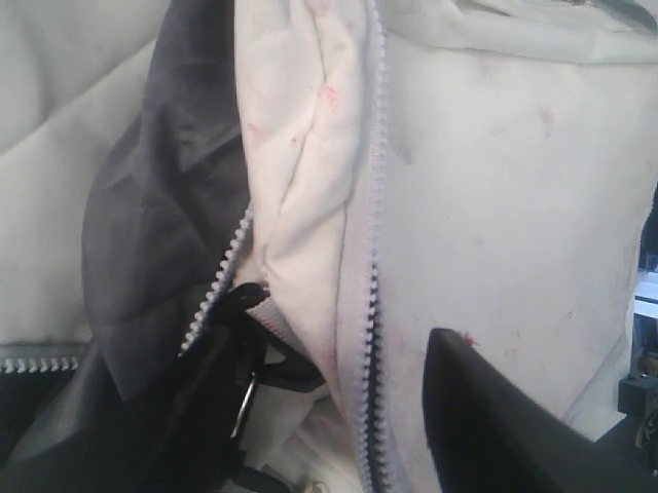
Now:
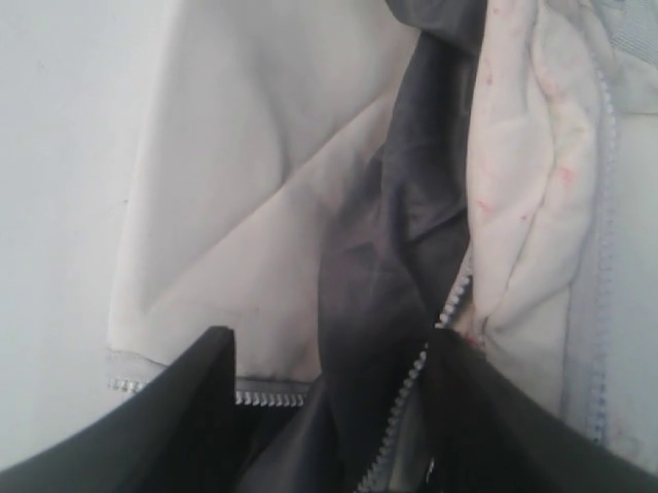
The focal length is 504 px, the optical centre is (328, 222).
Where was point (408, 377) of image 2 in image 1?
[195, 320]
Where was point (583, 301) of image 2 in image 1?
[355, 222]
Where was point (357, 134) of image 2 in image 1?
[143, 66]
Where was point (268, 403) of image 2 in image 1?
[36, 371]
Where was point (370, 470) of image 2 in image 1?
hidden
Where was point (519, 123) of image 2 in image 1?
[282, 37]
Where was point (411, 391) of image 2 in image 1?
[201, 334]
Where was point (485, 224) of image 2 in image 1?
[256, 148]
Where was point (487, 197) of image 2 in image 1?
[256, 118]
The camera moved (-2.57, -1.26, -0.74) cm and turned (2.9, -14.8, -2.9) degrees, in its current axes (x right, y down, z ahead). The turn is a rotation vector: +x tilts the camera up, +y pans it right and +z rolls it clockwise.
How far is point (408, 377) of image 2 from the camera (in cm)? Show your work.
Match in image 1: (195, 320)
Lens distortion: small
Corrected for the turn = (195, 320) rotated by (-2.9, 14.8, 2.9) degrees = (322, 340)
Disparity in x = 322 - 408 = -86 px
Pixels from centre = 322 - 328 = -6 px
Depth = (focal length · move right - pixels from centre · move ahead) / disparity = (504 · (-2.57) - (-6) · (-0.74)) / (-86) = (-1295.28 - 4.44) / (-86) = -1299.72 / (-86) = 15.1 cm
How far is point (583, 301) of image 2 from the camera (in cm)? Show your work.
Match in image 1: (355, 222)
Lens distortion: small
Corrected for the turn = (355, 222) rotated by (-2.9, 14.8, 2.9) degrees = (490, 253)
Disparity in x = 490 - 583 = -93 px
Pixels from centre = 490 - 328 = 162 px
Depth = (focal length · move right - pixels from centre · move ahead) / disparity = (504 · (-2.57) - 162 · (-0.74)) / (-93) = (-1295.28 - (-119.88)) / (-93) = -1175.4 / (-93) = 12.6 cm
